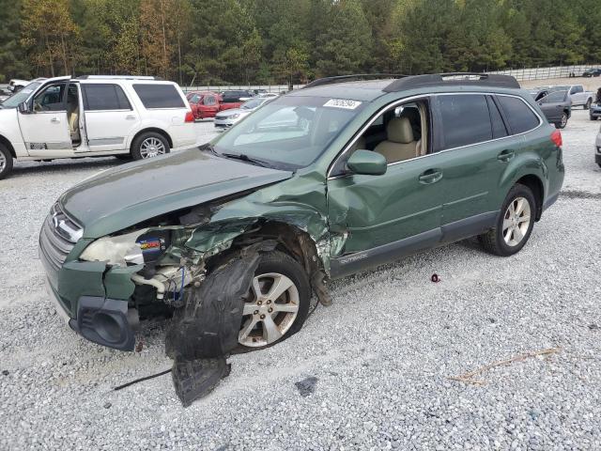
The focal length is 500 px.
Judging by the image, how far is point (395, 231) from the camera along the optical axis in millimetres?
3914

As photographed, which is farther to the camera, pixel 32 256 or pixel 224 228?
pixel 32 256

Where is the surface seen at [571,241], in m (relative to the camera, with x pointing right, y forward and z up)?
(3.05, 5.61, -0.19)

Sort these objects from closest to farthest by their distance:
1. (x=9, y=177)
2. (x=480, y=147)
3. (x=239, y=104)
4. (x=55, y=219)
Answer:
(x=55, y=219), (x=480, y=147), (x=9, y=177), (x=239, y=104)

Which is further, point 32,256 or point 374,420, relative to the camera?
point 32,256

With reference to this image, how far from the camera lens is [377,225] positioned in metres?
3.77

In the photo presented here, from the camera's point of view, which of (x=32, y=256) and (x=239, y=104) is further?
(x=239, y=104)

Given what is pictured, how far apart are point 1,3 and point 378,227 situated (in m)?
57.5

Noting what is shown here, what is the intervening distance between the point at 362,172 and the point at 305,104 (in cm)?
111

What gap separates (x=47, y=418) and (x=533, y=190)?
188 inches

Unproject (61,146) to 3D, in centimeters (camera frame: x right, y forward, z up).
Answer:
(-463, 964, 154)

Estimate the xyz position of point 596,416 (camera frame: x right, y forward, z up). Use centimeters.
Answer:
(165, 278, -107)

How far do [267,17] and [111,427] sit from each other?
70.0m

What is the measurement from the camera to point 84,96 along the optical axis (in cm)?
977

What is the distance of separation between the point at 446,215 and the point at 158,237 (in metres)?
2.45

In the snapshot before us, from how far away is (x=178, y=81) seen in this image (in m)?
57.8

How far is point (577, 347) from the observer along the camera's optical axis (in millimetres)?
3482

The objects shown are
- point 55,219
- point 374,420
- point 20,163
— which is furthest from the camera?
point 20,163

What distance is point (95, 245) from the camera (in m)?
2.94

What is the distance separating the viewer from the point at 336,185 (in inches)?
139

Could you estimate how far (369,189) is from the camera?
145 inches

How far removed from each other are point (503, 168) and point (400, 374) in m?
2.45

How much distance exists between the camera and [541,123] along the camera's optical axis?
5203mm
